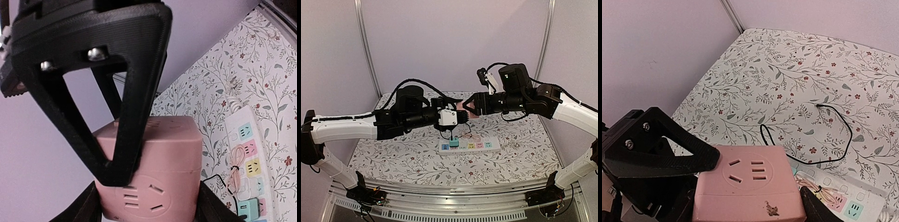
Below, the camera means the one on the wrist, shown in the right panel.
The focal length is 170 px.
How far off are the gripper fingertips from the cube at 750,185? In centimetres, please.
1.5
